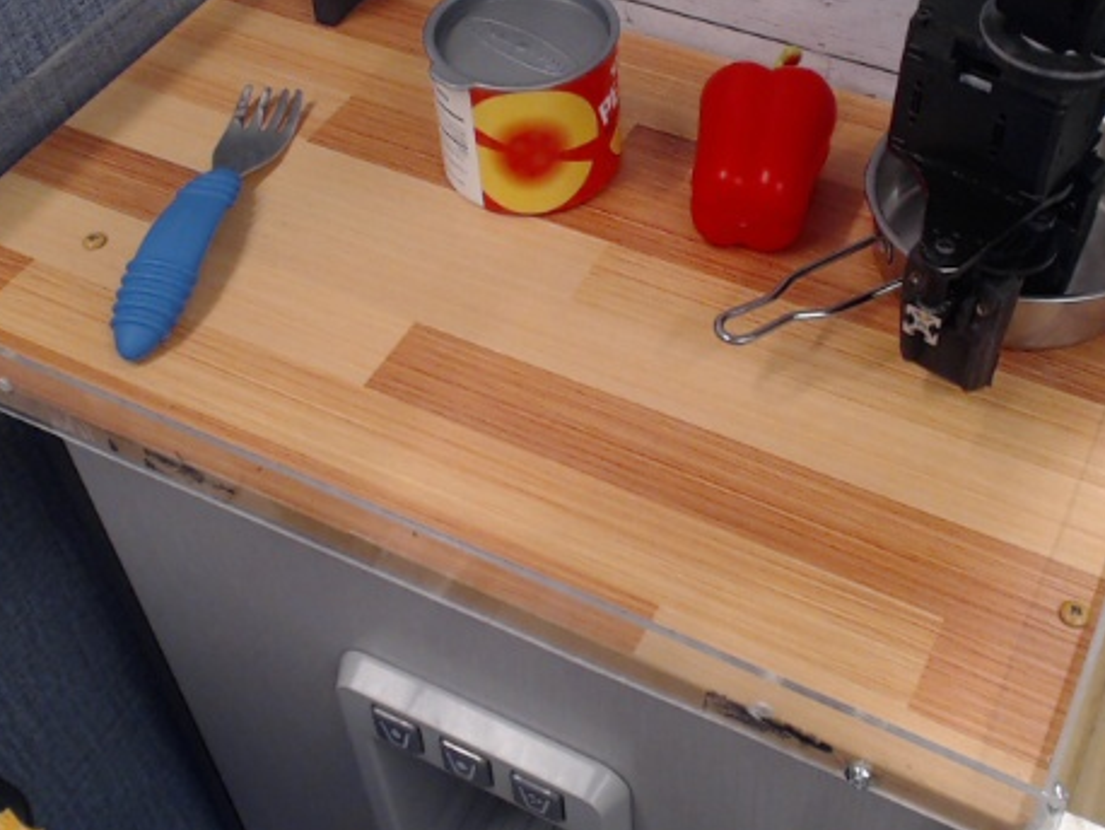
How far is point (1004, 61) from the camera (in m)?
0.37
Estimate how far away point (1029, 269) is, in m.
0.45
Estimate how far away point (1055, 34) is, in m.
0.36
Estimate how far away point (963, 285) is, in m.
0.39
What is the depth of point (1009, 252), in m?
0.41
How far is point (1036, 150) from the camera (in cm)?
38.1
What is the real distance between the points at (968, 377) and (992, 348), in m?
0.01
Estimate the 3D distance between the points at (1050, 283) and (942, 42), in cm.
10.6
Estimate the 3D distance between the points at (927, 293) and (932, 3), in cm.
7.6
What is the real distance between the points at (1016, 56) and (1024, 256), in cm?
10.3
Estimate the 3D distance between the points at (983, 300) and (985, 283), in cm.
0.5
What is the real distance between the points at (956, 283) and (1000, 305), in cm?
1.3
